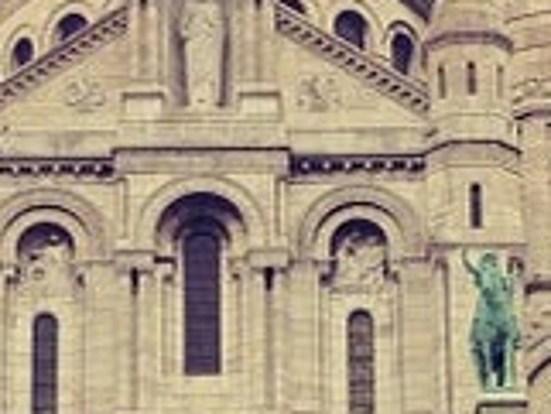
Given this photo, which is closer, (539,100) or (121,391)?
(121,391)

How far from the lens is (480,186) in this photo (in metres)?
51.6

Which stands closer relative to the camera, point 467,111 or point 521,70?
point 467,111

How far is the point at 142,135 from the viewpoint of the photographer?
171ft

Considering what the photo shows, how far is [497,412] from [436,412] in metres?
4.51

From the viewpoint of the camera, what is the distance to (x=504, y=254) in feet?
168

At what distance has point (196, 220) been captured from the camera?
52266 millimetres

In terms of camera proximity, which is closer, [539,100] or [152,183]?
[152,183]

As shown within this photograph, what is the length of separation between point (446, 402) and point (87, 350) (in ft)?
24.9

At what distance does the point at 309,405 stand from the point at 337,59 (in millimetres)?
8245

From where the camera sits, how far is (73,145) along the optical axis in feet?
172

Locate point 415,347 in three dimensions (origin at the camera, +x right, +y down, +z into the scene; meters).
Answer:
(2.95, 2.95, 51.32)

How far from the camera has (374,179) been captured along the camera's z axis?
5242 cm

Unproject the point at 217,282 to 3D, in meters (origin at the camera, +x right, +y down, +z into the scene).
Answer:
(-1.24, 1.60, 51.90)

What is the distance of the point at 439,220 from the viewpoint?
2029 inches

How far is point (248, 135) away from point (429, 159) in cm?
391

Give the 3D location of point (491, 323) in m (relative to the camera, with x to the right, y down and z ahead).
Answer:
(4.14, 2.23, 46.93)

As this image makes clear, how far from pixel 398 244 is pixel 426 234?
0.67 meters

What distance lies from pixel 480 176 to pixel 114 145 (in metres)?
7.81

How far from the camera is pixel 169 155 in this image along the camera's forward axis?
2043 inches

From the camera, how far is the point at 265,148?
51.8 m
